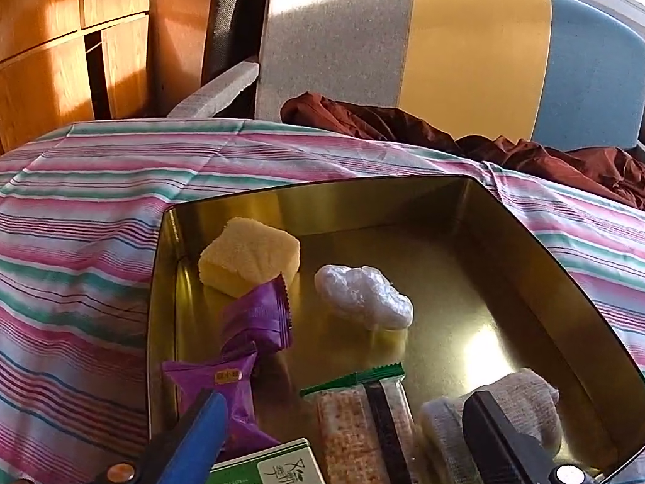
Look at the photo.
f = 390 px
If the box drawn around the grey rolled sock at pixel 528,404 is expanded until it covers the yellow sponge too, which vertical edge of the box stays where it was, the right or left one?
Right.

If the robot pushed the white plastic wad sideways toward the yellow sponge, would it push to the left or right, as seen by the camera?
Left.

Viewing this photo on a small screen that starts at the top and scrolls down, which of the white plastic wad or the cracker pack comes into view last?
The cracker pack.

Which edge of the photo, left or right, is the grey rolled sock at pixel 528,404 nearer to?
Right.

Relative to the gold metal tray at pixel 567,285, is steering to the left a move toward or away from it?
Away from.

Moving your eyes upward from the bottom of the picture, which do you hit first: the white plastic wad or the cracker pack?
The cracker pack.

